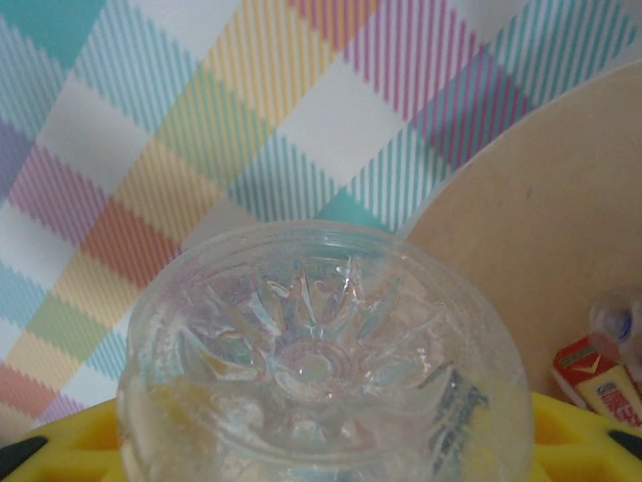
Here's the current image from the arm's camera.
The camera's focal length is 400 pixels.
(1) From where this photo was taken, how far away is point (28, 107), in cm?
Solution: 38.0 centimetres
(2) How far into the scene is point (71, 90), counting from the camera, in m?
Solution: 0.369 metres
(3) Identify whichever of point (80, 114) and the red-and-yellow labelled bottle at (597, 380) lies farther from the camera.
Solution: Point (80, 114)
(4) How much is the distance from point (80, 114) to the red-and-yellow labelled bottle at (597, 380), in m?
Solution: 0.510 metres
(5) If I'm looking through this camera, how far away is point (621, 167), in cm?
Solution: 28.0 centimetres
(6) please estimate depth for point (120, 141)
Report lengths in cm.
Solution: 39.0 centimetres
